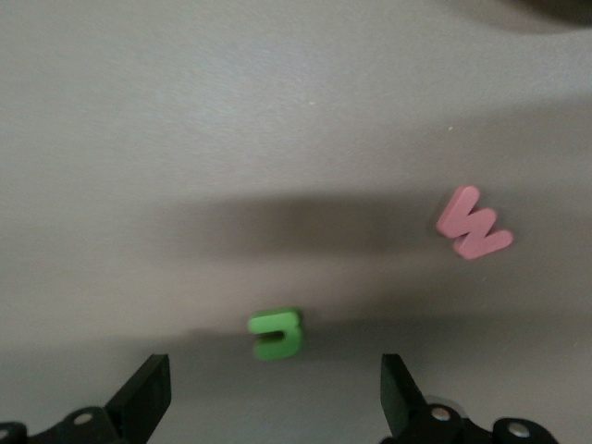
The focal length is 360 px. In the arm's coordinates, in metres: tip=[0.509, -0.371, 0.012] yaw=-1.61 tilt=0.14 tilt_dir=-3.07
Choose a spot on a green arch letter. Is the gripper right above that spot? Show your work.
Green arch letter: at (276, 334)
Where the gripper would land: (277, 348)
Offset right in the image ≈ -0.001 m
Offset up in the image ≈ 0.003 m
Image right, in the arm's axes = (cos(yaw), sin(yaw)) = (cos(-1.61), sin(-1.61)) = (-0.039, -0.999)
Image up, in the arm's axes = (-sin(yaw), cos(yaw)) = (0.999, -0.039)
Move = offset right * image right + offset up * image up = -0.001 * (-0.039, -0.999) + 0.003 * (0.999, -0.039) = (0.003, 0.001) m
New position = tip + move = (0.509, -0.371) + (0.003, 0.001) = (0.512, -0.370) m
Length of the move = sqrt(0.003^2 + 0.001^2) = 0.003 m
Lined up (within 0.02 m)? 0.003 < 0.02, so yes
